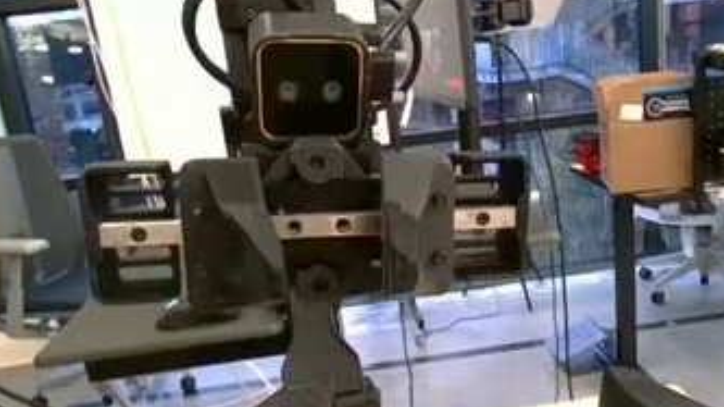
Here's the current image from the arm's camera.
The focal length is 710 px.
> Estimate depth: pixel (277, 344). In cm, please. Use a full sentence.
Seen from the camera, pixel (277, 344) lies at a depth of 102.9 centimeters.
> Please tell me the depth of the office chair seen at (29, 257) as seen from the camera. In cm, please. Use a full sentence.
The camera is separated from the office chair seen at (29, 257) by 262.0 centimeters.
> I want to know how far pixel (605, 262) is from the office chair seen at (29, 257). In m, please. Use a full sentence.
Between pixel (605, 262) and the office chair seen at (29, 257), the distance is 2.593 meters.
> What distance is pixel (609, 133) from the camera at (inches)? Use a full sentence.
Pixel (609, 133) appears at a camera distance of 88.3 inches.
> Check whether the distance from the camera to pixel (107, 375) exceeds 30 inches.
yes
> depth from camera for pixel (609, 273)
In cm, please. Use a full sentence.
Pixel (609, 273) appears at a camera distance of 348.3 centimeters.
